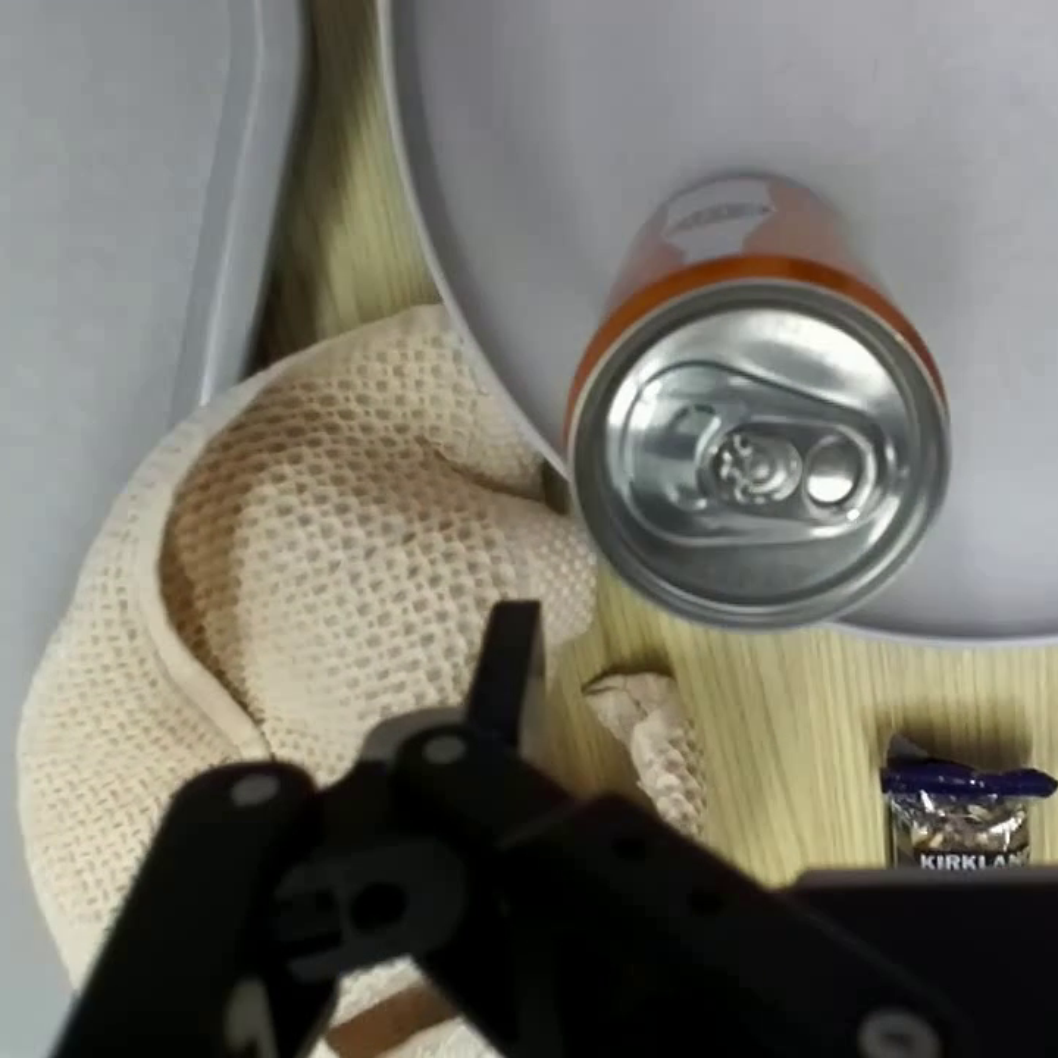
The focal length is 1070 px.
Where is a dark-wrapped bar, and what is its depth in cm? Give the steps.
Position in the image: (958, 825)
Edge pixels: (882, 794), (1029, 834)
Apparent size = √((1029 − 882)² + (834 − 794)²) = 152 px
Actual size ≈ 4.0 cm
Distance = focal length × actual size / apparent size = 1070 × 4.0 / 152 = 28.2 cm
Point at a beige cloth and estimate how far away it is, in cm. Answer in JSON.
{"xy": [357, 560], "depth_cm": 23.4}
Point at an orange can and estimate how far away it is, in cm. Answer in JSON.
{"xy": [761, 454], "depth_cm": 15.3}
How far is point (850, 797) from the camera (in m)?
0.302
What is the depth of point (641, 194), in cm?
23.8
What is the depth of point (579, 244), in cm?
24.2
